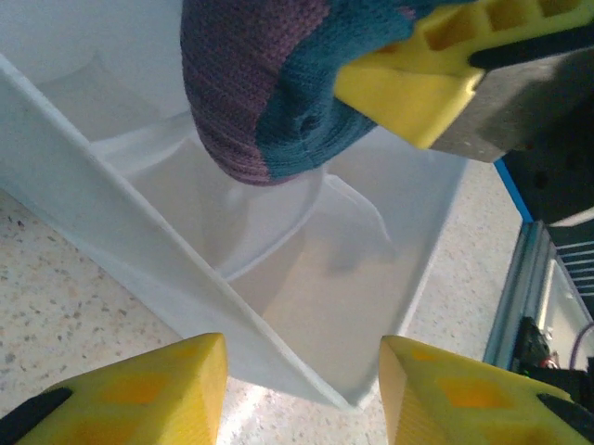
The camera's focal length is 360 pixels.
Query: Move the end effector until it points at the ribbed fabric at pixel x=263, y=59 — how far in each direction, sideways and vertical? Tell me briefly.
Result: About 1.0 cm to the left and 6.8 cm up.
Query: fingertips to the ribbed fabric at pixel x=263, y=59, forward component along the gripper's axis only? Tell me briefly.
Result: Approx. 2.9 cm.
